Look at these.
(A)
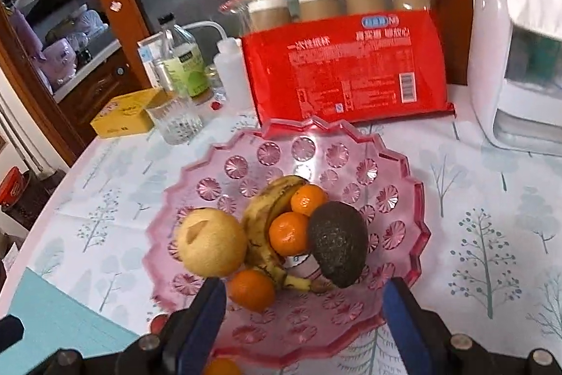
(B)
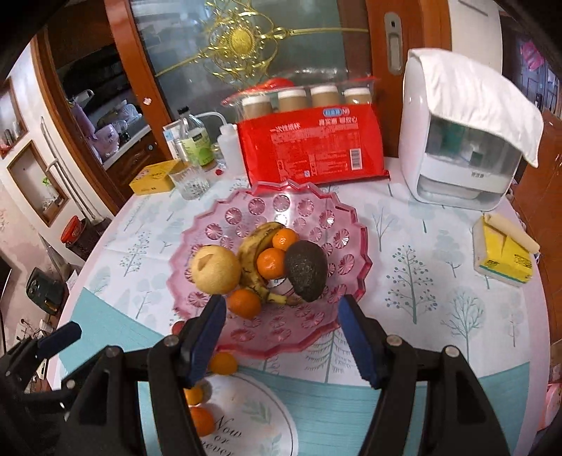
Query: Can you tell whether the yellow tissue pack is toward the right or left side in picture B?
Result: Left
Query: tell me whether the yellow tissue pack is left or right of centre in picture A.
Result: Left
